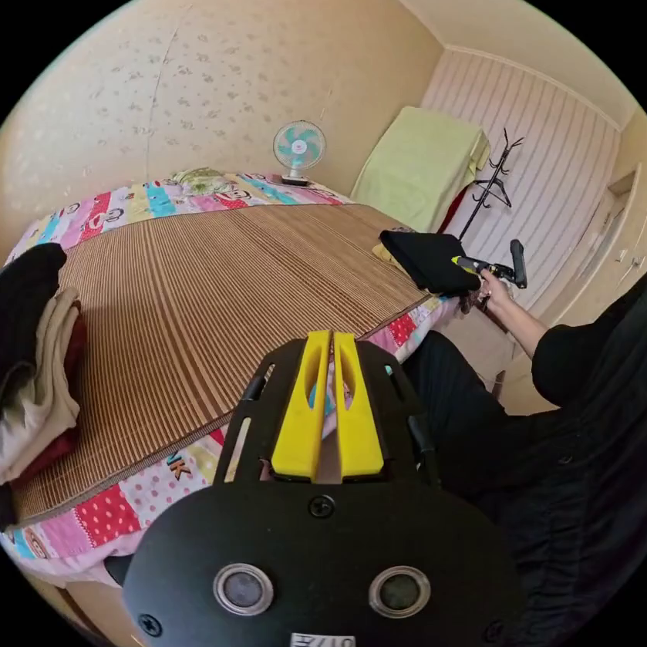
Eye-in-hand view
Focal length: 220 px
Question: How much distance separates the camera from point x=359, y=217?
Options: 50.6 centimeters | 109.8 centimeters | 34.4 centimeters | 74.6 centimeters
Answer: 109.8 centimeters

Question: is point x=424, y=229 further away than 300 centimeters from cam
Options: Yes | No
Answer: No

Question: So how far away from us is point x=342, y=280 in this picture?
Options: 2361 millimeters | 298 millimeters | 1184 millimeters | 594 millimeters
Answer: 594 millimeters

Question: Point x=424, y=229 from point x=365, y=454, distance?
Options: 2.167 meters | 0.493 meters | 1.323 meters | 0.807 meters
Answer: 2.167 meters

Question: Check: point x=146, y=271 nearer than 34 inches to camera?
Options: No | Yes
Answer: Yes

